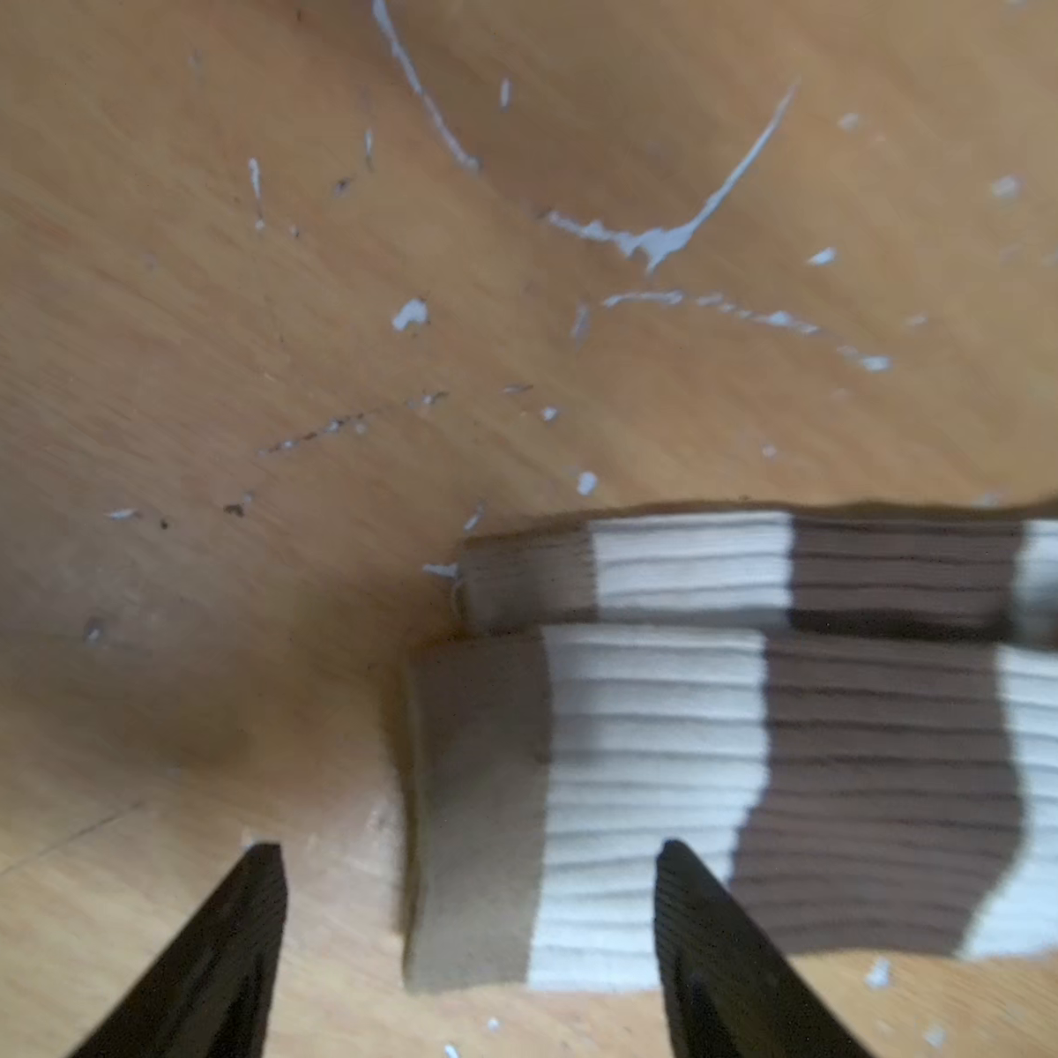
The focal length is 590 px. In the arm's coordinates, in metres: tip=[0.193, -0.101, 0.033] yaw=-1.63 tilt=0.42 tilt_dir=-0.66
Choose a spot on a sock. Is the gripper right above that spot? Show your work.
Sock: pixel (920, 578)
Going straight down, the gripper lands at: (420, 787)
Error right in the image ≈ 0.118 m
Error up in the image ≈ 0.035 m
Image right, in the arm's axes = (cos(yaw), sin(yaw)) = (cos(-1.63), sin(-1.63)) = (-0.059, -0.998)
Image up, in the arm's axes = (-sin(yaw), cos(yaw)) = (0.998, -0.059)
Move = error right × image right + error up × image up = 0.118 × (-0.059, -0.998) + 0.035 × (0.998, -0.059) = (0.028, -0.120) m
Goal = tip + move = (0.193, -0.101) + (0.028, -0.120) = (0.221, -0.221) m
Length of the move = √(0.028² + (-0.120)²) = 0.123 m
Lined up (within 0.02 m)? 0.123 ≥ 0.02, so no
